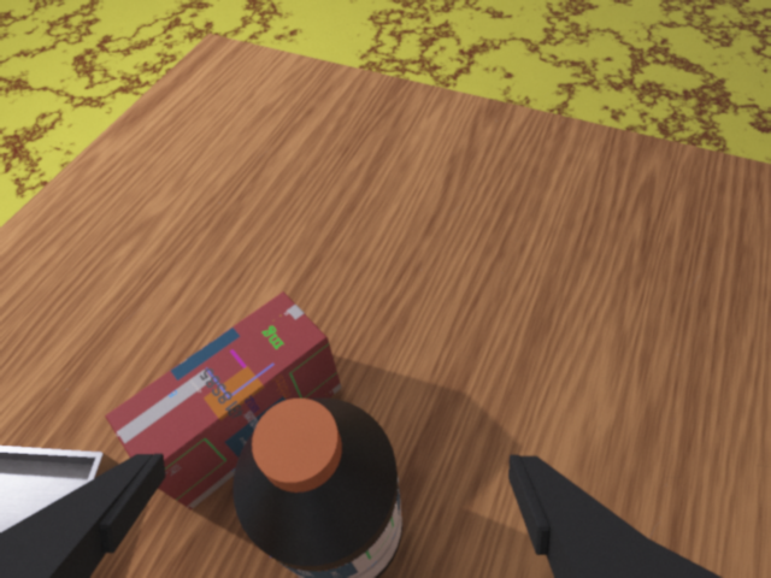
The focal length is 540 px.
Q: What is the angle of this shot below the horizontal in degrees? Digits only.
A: 56
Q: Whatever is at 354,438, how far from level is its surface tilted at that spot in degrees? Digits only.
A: 54
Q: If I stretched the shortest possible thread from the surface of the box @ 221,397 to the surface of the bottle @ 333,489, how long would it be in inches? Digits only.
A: 1.3
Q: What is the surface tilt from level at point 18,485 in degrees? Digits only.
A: 0
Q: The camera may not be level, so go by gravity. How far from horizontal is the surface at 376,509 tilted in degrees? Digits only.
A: 54
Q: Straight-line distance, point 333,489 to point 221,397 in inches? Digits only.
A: 4.4
